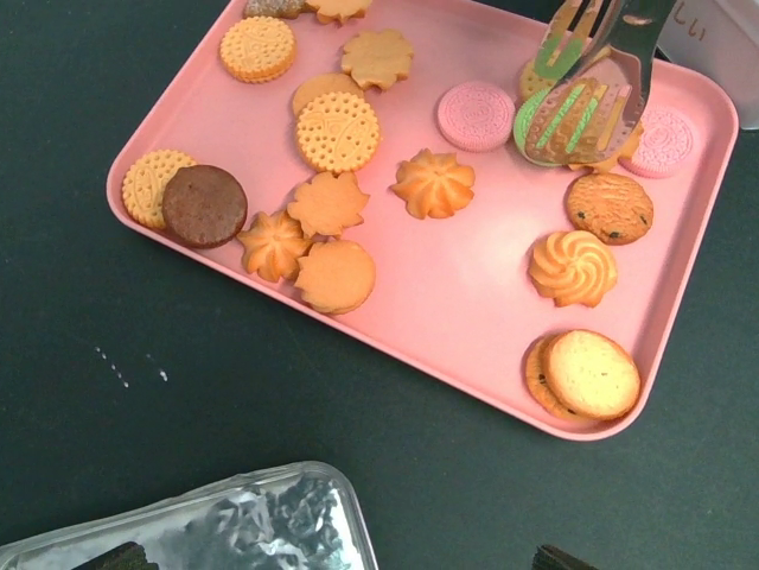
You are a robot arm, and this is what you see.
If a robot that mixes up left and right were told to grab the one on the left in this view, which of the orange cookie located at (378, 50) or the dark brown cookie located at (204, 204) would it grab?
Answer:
the orange cookie
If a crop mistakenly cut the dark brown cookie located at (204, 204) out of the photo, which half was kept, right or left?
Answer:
right
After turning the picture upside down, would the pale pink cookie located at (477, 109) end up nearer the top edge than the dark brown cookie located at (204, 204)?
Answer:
no
